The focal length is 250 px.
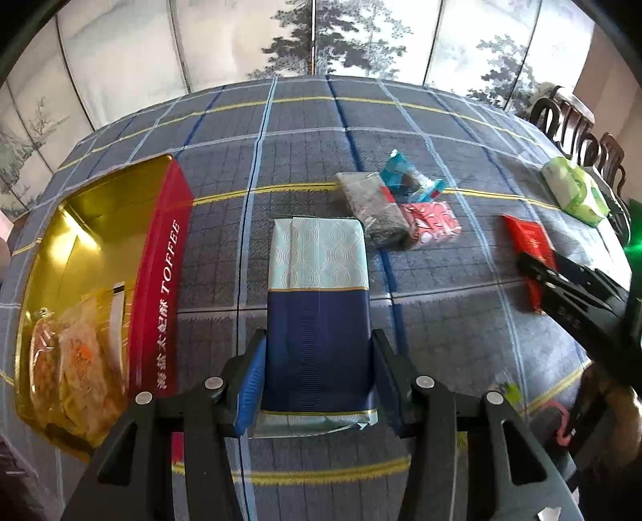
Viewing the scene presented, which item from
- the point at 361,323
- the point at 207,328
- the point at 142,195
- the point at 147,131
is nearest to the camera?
the point at 361,323

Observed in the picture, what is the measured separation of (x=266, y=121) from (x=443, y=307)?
0.30 m

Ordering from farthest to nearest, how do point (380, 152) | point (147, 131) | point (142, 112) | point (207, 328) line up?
1. point (142, 112)
2. point (147, 131)
3. point (380, 152)
4. point (207, 328)

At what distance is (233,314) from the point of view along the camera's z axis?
0.510ft

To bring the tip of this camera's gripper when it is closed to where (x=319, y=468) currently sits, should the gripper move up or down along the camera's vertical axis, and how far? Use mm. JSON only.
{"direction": "down", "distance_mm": 79}

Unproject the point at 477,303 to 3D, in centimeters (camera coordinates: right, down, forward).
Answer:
(12.1, 2.4, 16.2)

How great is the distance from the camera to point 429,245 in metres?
0.19

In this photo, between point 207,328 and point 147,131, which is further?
point 147,131

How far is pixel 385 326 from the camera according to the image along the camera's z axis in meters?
0.15

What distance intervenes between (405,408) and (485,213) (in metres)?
0.23

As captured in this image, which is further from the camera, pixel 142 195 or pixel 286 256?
pixel 142 195

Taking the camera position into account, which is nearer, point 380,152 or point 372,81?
point 380,152

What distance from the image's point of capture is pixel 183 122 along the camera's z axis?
0.29 m

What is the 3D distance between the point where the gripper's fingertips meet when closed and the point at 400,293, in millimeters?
69

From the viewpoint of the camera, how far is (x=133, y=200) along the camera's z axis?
196 mm

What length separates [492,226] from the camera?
7.90 inches

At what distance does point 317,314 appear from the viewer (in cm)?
11.2

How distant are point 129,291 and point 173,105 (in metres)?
0.43

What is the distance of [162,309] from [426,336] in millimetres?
172

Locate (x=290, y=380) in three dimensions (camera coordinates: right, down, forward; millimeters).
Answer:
(-13, 46, 99)

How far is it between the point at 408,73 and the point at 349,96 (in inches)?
29.48

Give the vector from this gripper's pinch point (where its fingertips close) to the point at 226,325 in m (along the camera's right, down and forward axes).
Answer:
(-0.061, 0.000, 0.021)

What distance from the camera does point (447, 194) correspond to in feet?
0.71

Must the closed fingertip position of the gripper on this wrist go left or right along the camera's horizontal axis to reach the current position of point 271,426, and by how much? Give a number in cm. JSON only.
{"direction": "left", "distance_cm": 2.1}

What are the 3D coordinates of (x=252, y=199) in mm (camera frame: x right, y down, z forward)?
(-59, -64, 204)

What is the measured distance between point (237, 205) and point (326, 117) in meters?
0.18

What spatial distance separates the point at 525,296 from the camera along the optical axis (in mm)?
165
